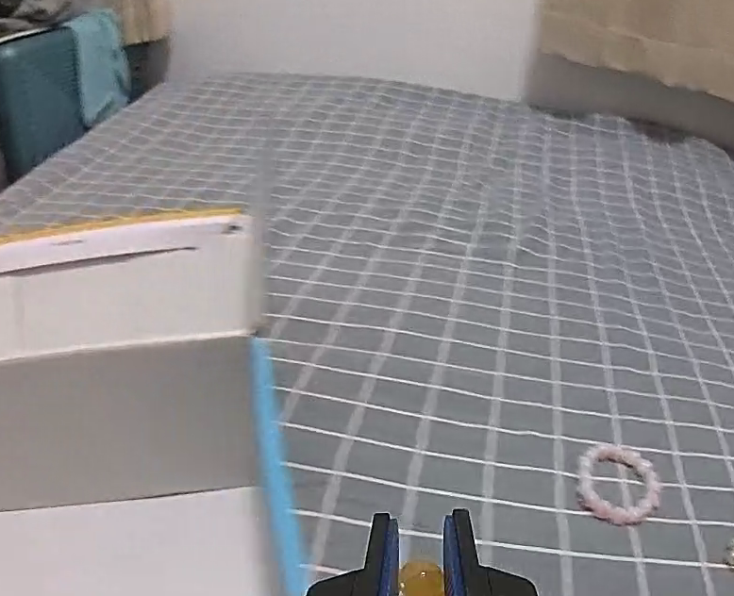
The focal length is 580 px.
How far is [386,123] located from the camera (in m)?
1.056

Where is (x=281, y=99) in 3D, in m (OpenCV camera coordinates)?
(-0.177, -0.408, 1.130)

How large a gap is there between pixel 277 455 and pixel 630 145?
3.423ft

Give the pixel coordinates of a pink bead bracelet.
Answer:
[618,484]

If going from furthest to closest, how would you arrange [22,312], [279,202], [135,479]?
[279,202]
[22,312]
[135,479]

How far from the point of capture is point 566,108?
116.4 centimetres

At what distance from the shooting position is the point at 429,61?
3.891 ft

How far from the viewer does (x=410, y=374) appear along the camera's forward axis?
474mm

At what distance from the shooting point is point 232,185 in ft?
2.778

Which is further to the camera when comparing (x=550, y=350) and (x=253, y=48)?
(x=253, y=48)

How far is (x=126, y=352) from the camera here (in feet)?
0.927

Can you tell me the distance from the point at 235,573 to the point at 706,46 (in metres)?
1.142

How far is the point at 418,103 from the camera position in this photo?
1129 millimetres

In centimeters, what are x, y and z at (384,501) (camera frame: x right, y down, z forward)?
(1.0, 12.8, 35.2)

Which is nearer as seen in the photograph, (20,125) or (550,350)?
(550,350)

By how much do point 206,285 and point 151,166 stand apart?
491 millimetres

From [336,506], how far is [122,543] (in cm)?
13.9

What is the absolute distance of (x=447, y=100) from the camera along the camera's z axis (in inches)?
45.32
